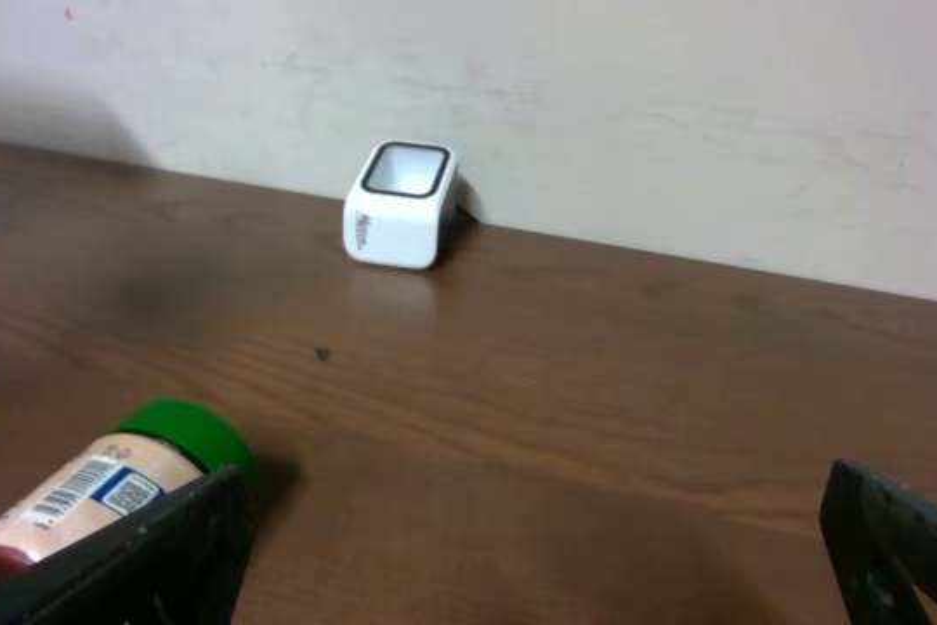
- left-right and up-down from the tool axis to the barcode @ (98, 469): 17 centimetres to the left / 7 centimetres down
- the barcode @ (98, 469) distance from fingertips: 21 centimetres
